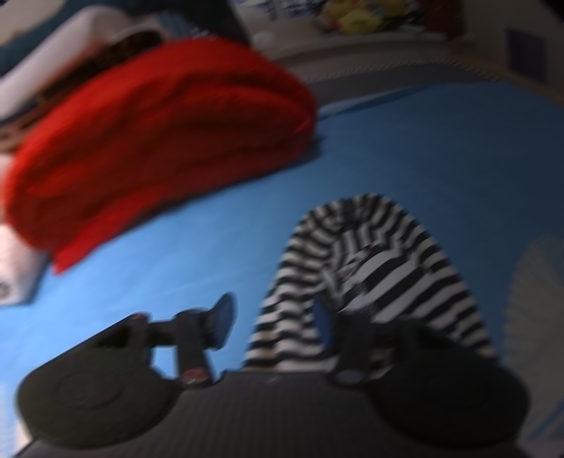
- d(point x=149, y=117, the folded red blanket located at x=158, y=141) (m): 0.04
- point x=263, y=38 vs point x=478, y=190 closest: point x=478, y=190
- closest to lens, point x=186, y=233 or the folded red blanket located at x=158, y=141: folded red blanket located at x=158, y=141
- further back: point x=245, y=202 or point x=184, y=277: point x=245, y=202
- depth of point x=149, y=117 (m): 0.27
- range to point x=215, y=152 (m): 0.34
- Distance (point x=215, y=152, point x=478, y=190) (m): 0.36
